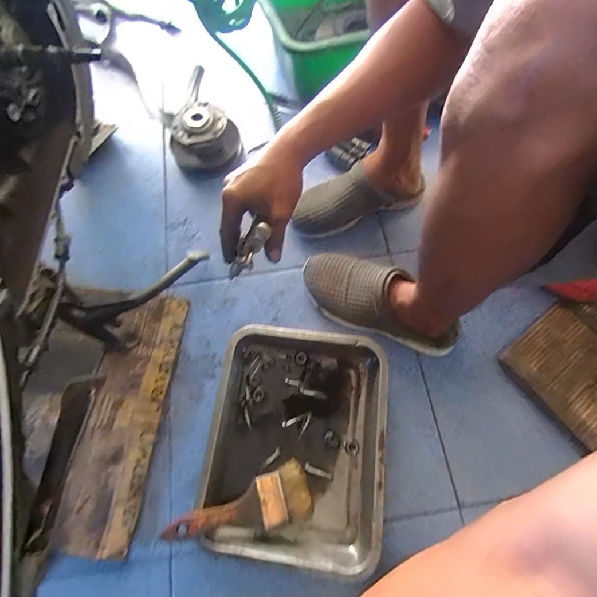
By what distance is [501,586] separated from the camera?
20.2cm

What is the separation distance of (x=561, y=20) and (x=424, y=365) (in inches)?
18.68

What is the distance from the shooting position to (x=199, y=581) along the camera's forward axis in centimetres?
45.3

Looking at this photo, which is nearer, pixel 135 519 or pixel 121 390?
pixel 135 519

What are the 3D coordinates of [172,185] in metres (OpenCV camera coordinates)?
(-0.249, -0.224, 0.675)

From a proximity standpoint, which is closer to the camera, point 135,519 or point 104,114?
point 135,519

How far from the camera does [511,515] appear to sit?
0.217 metres

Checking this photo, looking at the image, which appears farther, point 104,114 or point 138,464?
point 104,114

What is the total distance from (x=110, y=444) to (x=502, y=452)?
575 mm

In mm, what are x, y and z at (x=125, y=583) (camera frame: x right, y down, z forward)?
(-230, 379, 453)

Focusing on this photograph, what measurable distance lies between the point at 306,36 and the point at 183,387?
820 millimetres

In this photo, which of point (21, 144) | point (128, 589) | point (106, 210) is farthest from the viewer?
point (106, 210)

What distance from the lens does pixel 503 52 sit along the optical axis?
0.156m

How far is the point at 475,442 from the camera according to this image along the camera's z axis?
1.673 ft

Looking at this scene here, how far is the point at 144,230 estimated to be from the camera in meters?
0.643

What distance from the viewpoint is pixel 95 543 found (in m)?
0.454

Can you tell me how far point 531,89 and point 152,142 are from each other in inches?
29.74

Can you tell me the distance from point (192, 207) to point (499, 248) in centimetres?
56.7

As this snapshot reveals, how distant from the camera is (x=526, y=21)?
14.6 cm

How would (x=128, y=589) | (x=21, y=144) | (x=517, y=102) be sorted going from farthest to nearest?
(x=128, y=589)
(x=21, y=144)
(x=517, y=102)

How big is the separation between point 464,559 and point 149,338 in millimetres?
505

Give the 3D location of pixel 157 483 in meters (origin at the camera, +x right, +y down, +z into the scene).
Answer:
(-0.203, 0.266, 0.488)

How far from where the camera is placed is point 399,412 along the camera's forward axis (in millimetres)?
530
